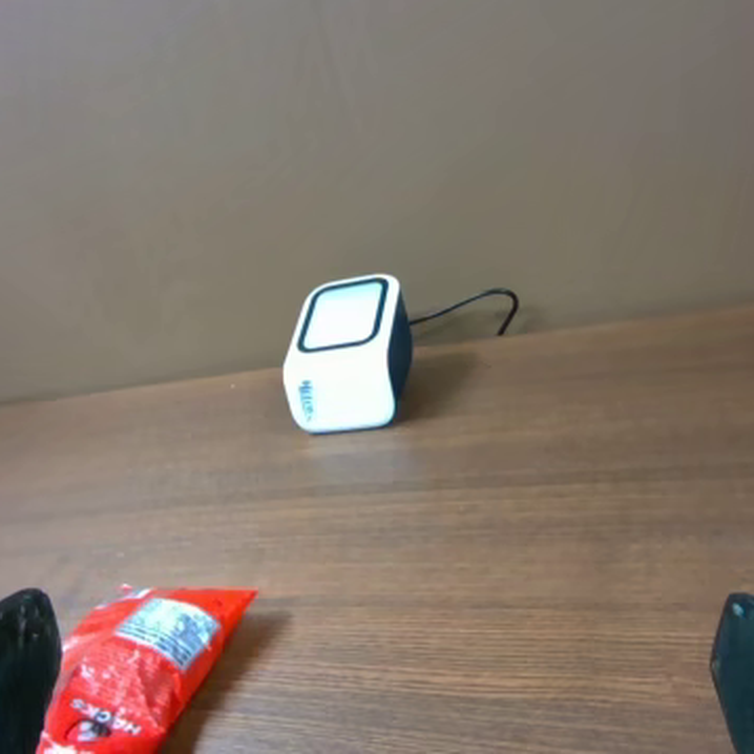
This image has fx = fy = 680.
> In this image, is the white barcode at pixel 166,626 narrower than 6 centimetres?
Yes
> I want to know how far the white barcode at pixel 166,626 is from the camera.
The z-distance from the camera to the white barcode at pixel 166,626 is 33.7 centimetres.
